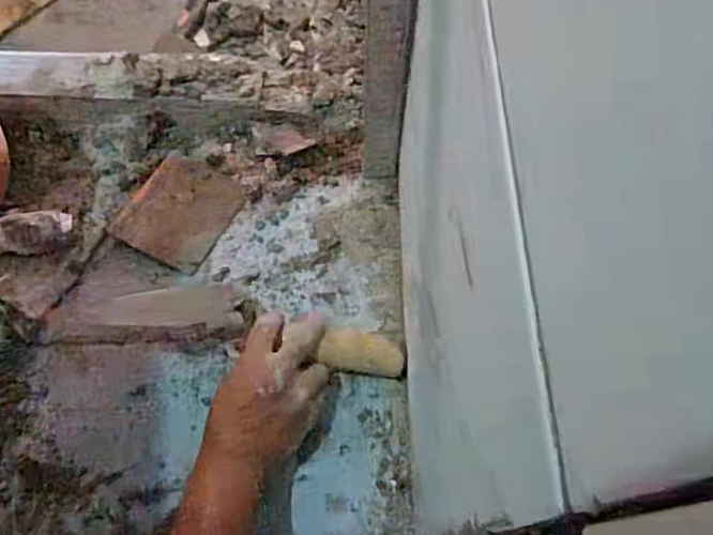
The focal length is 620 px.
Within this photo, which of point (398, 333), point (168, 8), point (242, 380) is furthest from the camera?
point (168, 8)

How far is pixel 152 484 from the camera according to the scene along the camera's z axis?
21.49 inches

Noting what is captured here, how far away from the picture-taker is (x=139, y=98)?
672 mm

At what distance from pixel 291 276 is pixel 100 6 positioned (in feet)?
1.883

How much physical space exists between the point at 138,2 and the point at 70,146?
0.316m

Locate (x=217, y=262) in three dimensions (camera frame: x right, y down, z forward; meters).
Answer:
(-0.142, -0.005, 0.640)

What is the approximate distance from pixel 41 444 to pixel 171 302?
0.172 metres

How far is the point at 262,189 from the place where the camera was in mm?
676

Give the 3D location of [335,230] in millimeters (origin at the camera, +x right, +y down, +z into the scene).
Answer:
(-22, -38, 648)

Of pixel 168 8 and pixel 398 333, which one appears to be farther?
pixel 168 8

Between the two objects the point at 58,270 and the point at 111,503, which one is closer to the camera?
the point at 111,503

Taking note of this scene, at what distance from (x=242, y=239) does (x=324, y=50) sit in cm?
33.5

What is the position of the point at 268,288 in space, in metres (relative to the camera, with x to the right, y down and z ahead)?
(-0.088, 0.021, 0.623)

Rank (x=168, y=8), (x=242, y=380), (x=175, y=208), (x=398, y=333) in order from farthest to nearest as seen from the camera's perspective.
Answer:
(x=168, y=8), (x=175, y=208), (x=398, y=333), (x=242, y=380)

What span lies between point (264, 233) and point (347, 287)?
10.9 cm

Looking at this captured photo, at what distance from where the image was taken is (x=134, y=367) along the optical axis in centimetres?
60.0

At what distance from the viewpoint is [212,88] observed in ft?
2.223

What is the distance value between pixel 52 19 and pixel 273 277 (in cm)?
57.9

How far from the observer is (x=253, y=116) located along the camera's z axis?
2.267 ft

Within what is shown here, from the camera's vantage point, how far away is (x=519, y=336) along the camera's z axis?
582mm

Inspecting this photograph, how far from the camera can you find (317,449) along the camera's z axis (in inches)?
21.59

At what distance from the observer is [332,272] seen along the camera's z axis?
0.624 m

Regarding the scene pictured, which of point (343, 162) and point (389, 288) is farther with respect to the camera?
point (343, 162)
